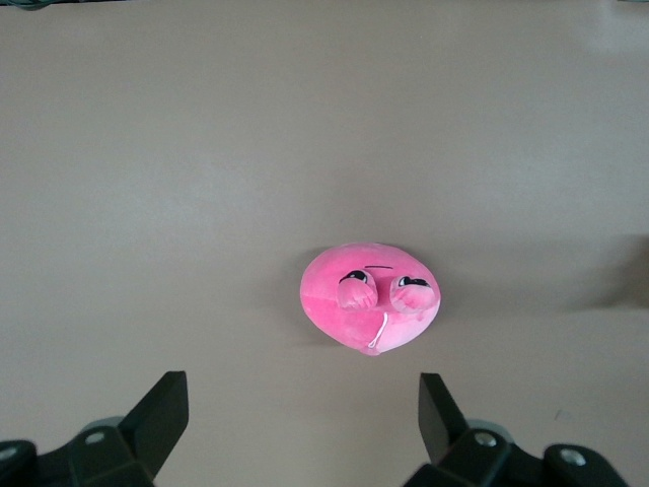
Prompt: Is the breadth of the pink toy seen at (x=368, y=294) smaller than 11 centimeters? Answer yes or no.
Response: No

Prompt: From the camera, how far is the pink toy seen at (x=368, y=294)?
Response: About 42.4 centimeters

